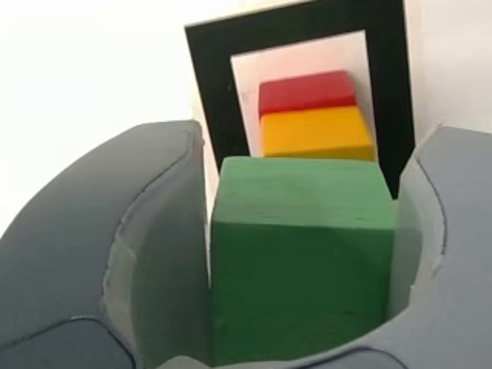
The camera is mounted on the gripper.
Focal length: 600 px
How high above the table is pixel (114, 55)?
around 0.0 inches

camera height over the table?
around 10.9 inches

